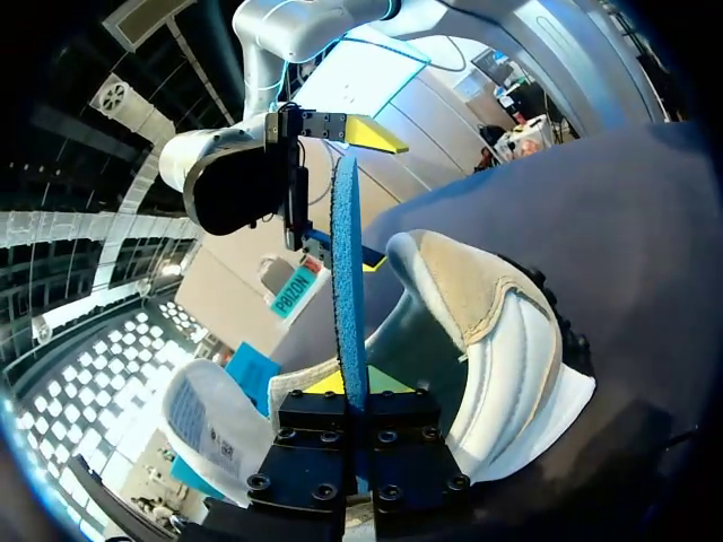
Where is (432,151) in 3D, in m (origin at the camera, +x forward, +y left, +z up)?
(2.115, -0.733, 1.269)

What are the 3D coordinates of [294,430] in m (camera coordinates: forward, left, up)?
(0.068, 0.023, -0.053)

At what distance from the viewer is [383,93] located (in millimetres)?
1398

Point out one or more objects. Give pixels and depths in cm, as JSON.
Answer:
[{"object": "shoe", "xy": [503, 328], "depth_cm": 6.6}, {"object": "insole", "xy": [346, 271], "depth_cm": 8.3}]

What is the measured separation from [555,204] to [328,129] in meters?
0.219

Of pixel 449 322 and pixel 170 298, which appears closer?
pixel 449 322

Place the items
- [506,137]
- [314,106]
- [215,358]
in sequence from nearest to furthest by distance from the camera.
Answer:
1. [314,106]
2. [506,137]
3. [215,358]

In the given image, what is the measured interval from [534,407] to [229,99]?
5635 mm

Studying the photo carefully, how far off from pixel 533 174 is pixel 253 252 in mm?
2314

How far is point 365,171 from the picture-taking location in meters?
2.020

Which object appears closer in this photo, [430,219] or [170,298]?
[430,219]

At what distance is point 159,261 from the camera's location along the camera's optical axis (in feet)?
14.602

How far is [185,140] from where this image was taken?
8.36 inches

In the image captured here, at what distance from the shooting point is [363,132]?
0.124 m

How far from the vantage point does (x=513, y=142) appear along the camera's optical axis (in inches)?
61.54

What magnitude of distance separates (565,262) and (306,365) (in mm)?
483

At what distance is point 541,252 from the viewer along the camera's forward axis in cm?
16.1

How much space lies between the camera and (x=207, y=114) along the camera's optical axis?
130.64 inches
